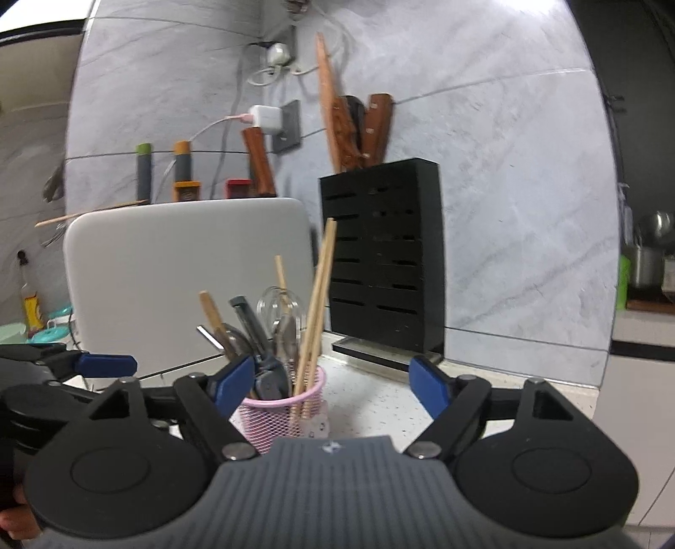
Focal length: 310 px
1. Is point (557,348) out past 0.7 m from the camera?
Nope.
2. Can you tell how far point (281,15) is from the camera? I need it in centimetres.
49 cm.
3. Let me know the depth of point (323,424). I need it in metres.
0.26 m.
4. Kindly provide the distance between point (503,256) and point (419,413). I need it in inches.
8 in.
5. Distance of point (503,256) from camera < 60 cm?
Yep.
